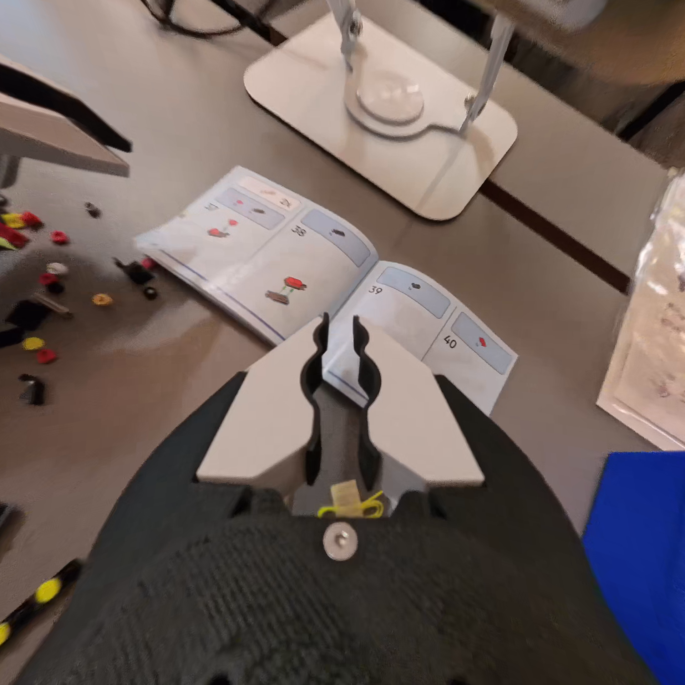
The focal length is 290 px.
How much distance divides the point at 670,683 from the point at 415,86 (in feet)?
1.336

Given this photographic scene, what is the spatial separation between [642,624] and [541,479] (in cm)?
15.2

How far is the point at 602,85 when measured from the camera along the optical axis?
1514 mm

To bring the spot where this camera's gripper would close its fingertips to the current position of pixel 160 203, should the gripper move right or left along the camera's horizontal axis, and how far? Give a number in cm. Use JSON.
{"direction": "left", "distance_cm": 13.5}

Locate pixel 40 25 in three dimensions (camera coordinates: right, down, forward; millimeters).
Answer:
(-256, -268, 243)

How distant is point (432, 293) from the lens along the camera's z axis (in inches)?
7.94

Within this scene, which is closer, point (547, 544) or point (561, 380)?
point (547, 544)

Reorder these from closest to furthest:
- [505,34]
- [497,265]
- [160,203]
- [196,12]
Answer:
[505,34], [160,203], [497,265], [196,12]

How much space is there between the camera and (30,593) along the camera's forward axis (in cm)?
14.2

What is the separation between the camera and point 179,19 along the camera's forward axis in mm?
268

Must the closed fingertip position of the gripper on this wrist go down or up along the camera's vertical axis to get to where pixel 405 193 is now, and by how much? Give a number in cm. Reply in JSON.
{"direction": "up", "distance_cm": 11.0}

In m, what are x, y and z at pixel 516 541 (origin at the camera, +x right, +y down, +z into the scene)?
(0.032, 0.037, 0.053)

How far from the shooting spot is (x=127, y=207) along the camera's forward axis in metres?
0.208

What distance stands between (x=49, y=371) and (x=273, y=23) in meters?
0.366

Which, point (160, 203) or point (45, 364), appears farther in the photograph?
point (160, 203)

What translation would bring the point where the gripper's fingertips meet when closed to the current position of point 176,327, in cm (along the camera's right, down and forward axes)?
(-10.9, 0.5, 3.7)

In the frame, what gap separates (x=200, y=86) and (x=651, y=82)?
0.304 meters

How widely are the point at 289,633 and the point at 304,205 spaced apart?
224 mm

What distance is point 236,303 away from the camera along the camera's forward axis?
177mm

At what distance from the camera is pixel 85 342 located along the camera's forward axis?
179 mm

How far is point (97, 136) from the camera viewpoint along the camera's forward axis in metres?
0.142

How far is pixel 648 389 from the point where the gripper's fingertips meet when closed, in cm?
24.9

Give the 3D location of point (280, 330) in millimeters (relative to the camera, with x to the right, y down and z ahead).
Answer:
(-39, -8, 181)

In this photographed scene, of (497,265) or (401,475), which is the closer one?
(401,475)

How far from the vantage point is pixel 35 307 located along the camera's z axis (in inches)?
6.81

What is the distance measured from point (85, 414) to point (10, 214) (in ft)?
0.476

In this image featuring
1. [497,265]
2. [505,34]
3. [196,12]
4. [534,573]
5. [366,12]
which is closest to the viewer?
[534,573]
